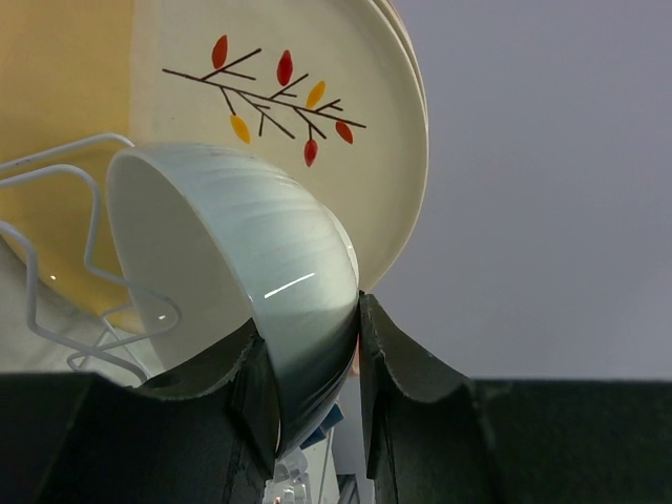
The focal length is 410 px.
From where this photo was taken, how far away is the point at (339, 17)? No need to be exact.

Approximately 17 cm.

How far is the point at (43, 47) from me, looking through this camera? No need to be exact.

The point at (43, 47) sits about 15 cm away.

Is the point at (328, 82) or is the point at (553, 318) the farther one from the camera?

The more distant is the point at (553, 318).

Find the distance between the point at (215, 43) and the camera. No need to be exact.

It's about 16 cm away.

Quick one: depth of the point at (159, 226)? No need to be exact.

I'd say 17 cm.

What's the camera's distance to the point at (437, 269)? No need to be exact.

Close to 55 cm.

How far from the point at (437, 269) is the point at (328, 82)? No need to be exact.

About 41 cm, straight-line.

